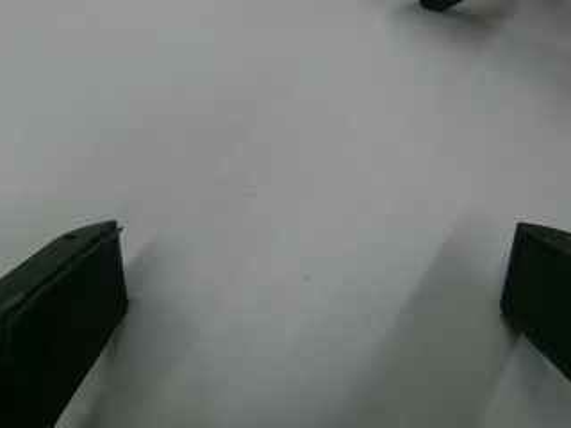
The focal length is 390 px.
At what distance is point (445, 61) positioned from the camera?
13.3 cm

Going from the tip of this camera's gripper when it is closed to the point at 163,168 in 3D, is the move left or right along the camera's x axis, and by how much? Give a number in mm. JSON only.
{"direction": "left", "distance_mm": 43}

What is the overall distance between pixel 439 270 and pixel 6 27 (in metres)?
0.164

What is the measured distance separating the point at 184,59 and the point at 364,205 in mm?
78

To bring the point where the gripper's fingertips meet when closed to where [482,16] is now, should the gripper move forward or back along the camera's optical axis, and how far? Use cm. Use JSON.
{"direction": "forward", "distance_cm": 2.8}

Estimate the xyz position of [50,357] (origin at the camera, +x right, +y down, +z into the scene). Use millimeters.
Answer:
(-38, 23, 62)

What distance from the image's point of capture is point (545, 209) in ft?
0.361

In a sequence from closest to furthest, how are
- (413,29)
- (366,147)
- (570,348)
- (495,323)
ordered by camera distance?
1. (570,348)
2. (495,323)
3. (366,147)
4. (413,29)

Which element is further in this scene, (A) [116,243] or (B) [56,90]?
(B) [56,90]

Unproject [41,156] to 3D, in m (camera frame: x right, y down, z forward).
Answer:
(-0.072, -0.017, 0.113)

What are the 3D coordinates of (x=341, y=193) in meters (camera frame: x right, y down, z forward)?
(0.016, -0.006, 0.110)

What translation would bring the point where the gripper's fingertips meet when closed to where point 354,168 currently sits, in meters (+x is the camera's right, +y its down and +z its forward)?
(0.013, -0.021, 0.000)

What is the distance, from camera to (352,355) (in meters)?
0.092

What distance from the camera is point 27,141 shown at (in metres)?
0.114

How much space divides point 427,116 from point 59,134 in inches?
4.48

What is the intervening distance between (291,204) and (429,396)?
0.058 meters

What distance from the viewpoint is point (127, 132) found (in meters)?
0.117

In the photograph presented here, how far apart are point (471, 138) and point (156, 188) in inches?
3.78

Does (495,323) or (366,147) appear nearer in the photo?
(495,323)

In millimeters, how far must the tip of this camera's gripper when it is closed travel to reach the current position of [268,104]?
45

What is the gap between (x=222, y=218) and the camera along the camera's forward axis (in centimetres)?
10.6

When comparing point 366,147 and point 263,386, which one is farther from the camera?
point 366,147

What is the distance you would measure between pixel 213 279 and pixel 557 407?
0.086 metres

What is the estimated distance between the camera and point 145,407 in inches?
3.39

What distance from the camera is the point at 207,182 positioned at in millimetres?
111

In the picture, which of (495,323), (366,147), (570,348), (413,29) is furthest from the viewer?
(413,29)

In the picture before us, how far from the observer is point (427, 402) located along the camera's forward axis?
0.290 ft
